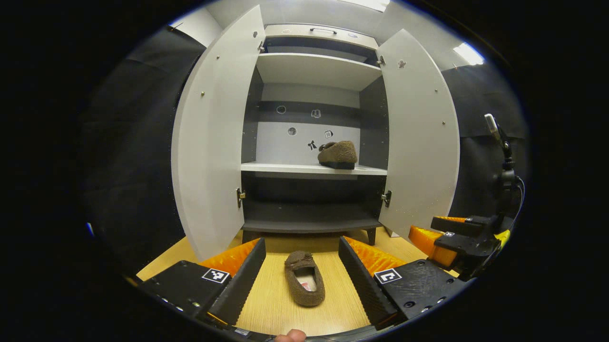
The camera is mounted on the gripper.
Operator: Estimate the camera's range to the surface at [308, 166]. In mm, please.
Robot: 466 millimeters.
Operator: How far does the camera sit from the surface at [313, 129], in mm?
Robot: 712 millimeters.
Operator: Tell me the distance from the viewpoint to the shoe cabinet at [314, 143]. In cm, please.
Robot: 72.4 centimeters.
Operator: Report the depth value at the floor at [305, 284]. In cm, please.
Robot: 27.6 centimeters.
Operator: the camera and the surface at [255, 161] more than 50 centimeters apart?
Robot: Yes.
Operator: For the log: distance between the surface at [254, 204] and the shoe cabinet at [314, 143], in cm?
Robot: 42.3 centimeters.
